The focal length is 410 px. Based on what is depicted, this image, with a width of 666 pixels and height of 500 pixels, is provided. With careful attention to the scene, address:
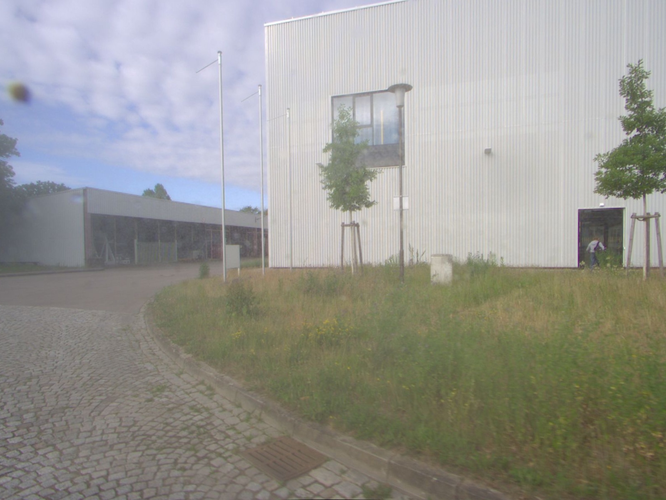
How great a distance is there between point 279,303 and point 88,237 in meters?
26.4

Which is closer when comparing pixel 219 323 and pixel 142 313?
pixel 219 323

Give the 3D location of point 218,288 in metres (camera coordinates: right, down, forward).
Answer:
(-3.58, 1.15, 12.69)

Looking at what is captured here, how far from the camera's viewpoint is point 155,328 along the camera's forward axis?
7316 millimetres

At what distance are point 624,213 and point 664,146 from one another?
9.90 metres

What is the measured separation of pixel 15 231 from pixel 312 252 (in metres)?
24.5

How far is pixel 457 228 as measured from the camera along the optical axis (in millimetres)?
22271

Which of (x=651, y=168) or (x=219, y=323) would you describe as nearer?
(x=219, y=323)

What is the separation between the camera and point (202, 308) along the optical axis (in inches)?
323

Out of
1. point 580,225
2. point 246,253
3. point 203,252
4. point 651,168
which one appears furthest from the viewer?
point 246,253

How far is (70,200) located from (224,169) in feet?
70.0

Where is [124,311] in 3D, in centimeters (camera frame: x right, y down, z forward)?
(-500, 142, 971)

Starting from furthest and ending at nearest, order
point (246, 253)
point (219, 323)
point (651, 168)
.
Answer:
point (246, 253), point (651, 168), point (219, 323)

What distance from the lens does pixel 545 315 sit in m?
7.40

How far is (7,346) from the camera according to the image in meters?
6.31

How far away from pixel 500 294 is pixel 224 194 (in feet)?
32.3

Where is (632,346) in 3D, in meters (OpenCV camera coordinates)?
(4.04, 1.26, 5.53)

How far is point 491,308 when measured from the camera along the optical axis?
327 inches

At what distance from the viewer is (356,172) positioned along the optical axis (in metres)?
14.1

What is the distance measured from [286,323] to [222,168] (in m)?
9.07

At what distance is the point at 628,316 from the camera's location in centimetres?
686

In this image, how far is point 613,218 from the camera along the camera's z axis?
23.3 metres

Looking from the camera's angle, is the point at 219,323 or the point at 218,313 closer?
the point at 219,323
